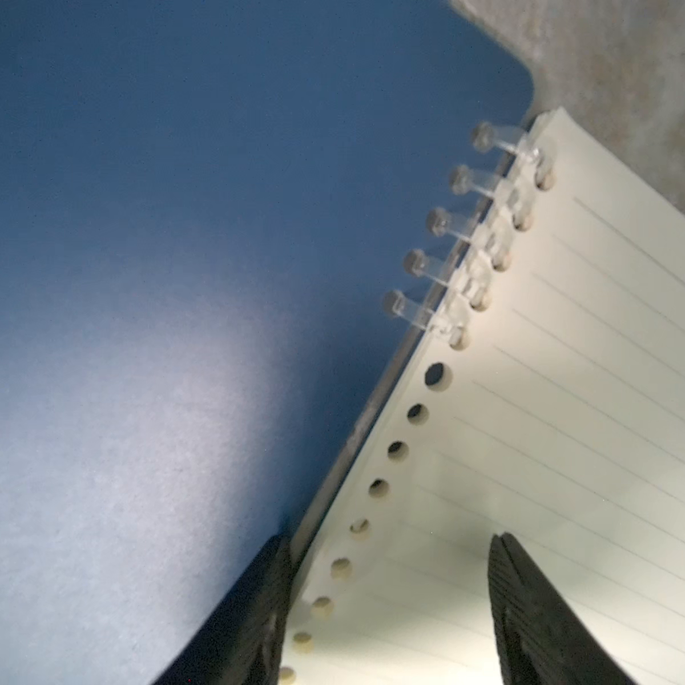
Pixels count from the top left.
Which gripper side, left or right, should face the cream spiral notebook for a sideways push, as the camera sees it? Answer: right
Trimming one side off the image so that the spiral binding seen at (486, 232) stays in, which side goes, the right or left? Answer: left
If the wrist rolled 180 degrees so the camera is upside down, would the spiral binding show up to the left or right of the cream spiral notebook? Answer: right
